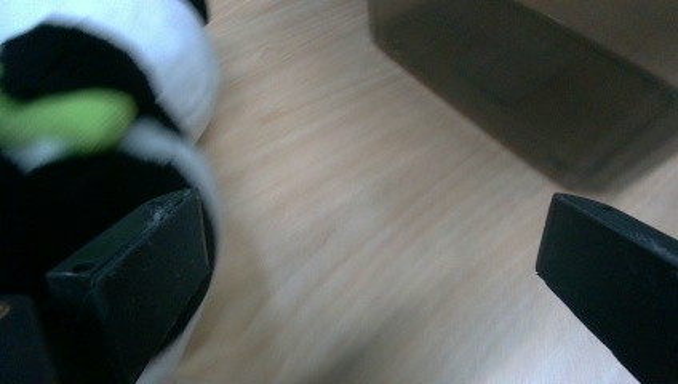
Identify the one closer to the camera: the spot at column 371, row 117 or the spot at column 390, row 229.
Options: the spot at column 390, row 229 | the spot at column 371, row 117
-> the spot at column 390, row 229
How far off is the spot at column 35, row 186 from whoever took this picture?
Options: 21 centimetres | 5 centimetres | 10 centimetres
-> 10 centimetres
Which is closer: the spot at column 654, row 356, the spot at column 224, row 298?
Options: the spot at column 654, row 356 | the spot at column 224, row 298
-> the spot at column 654, row 356
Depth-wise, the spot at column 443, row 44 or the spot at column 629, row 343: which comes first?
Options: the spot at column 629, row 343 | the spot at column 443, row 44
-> the spot at column 629, row 343
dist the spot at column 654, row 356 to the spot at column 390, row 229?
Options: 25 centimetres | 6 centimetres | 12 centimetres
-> 12 centimetres
